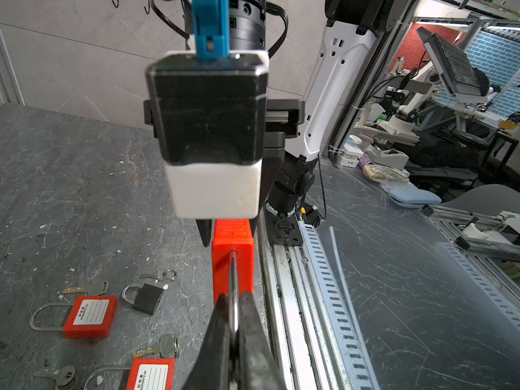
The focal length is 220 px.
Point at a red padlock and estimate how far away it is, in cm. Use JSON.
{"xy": [91, 316], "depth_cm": 25.9}
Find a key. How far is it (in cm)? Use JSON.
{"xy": [167, 345], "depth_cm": 26.8}
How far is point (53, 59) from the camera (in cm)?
62.0
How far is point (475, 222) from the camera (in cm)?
62.0
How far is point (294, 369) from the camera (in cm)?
28.1
